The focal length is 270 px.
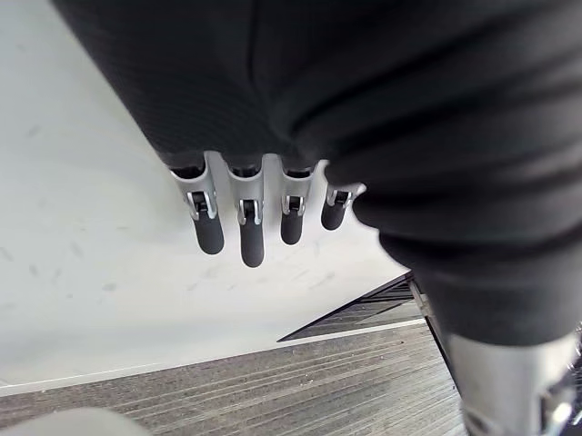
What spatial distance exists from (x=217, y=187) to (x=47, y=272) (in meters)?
0.13

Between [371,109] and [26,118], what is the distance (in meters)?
0.13

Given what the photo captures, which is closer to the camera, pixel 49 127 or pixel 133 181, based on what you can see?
pixel 49 127

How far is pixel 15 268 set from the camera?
166 mm

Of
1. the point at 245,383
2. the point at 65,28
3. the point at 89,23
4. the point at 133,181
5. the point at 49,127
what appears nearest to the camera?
the point at 89,23

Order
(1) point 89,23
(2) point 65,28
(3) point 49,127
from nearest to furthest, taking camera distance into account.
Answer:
(1) point 89,23 < (2) point 65,28 < (3) point 49,127

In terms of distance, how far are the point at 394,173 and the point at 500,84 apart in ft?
0.08

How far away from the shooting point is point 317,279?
0.32 metres

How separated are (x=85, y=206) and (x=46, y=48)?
81 millimetres

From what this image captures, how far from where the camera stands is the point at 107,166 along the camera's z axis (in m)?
0.13

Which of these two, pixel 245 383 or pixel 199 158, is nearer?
pixel 199 158

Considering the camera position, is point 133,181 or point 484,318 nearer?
point 484,318

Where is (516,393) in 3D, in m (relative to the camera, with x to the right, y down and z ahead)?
(0.058, 0.044, 0.073)

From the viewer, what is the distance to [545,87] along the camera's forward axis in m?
0.04

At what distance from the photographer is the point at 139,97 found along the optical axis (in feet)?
0.22

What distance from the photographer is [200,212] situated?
0.406 ft

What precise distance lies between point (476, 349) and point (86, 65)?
0.15 meters

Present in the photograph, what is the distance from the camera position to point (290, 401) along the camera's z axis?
72.9 cm

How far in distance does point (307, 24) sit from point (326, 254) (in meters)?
0.23

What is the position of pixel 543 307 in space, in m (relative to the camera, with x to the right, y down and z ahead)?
(0.054, 0.018, 0.060)

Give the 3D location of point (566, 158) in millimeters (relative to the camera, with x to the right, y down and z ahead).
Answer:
(45, -11, 46)

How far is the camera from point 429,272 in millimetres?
68

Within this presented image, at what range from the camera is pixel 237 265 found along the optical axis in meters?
0.24
